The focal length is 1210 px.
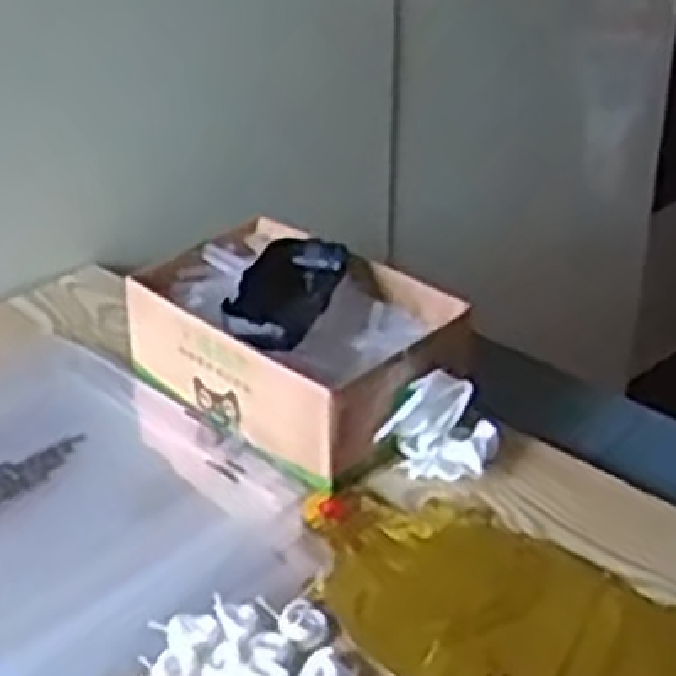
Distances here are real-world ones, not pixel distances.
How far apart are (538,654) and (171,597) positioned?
0.184 m

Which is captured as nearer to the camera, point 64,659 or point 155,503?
point 64,659

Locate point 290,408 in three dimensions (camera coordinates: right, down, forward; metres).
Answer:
(-0.027, 0.040, 0.694)

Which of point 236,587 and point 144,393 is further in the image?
point 144,393

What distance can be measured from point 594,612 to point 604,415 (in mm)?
212

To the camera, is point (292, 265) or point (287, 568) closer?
point (287, 568)

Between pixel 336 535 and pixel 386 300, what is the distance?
0.595ft

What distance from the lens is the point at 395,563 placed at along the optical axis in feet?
2.128

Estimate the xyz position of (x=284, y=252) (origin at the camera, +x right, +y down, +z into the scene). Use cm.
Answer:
(-3.5, -5.6, 78.9)

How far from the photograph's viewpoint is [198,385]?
0.753 metres

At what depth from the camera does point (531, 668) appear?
1.949 ft

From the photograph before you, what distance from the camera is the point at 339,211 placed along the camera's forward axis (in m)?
1.281

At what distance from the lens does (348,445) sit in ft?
2.250

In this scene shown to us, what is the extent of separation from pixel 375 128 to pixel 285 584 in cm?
65.7

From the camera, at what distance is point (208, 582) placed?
641 millimetres

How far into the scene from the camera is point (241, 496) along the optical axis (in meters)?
0.705

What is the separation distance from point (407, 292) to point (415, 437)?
10.2 cm

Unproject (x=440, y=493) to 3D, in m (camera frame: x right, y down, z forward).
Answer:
(0.056, 0.086, 0.705)

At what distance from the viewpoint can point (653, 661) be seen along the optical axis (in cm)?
60.2

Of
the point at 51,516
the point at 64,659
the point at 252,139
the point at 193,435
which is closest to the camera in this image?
the point at 64,659

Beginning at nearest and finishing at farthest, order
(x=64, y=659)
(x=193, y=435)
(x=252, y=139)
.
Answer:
(x=64, y=659) < (x=193, y=435) < (x=252, y=139)

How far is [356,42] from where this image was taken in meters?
1.142

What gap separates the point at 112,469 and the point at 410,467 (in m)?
0.175
